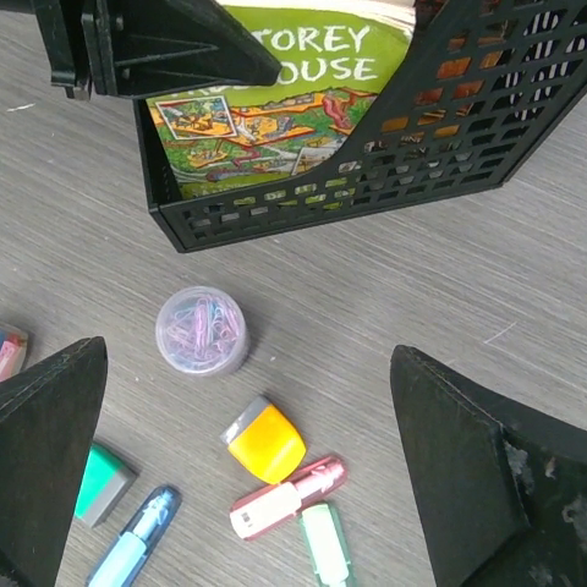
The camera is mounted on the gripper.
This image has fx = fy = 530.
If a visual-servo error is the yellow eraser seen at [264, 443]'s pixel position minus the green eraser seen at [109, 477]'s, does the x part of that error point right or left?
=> Right.
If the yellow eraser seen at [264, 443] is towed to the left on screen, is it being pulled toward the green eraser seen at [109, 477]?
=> Yes.
